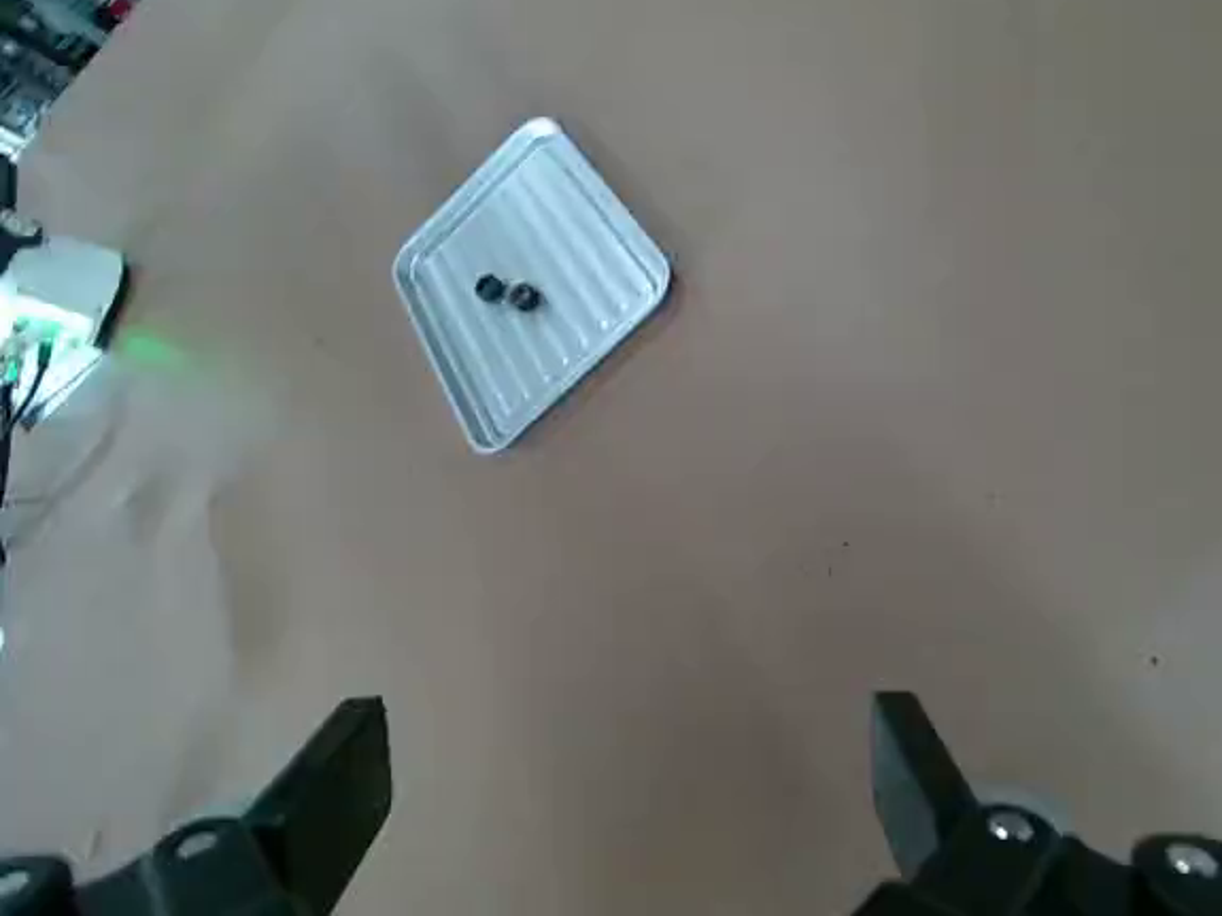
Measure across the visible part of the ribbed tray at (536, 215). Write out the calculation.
Physical span: about 19.9 cm
Edge pixels: (431, 363), (612, 196)
Span in pixels = sqrt((612 - 431)^2 + (363 - 196)^2) = 246 px
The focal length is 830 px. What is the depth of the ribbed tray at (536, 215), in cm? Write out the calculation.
Distance from the camera = focal length * physical span / span in pixels = 830 * 19.9 / 246 = 67.1 cm
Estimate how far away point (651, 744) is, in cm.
47.3
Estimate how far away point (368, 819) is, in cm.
13.1
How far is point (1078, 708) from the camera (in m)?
0.376
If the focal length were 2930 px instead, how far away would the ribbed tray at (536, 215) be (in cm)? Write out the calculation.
Distance from the camera = focal length * physical span / span in pixels = 2930 * 19.9 / 246 = 237.0 cm
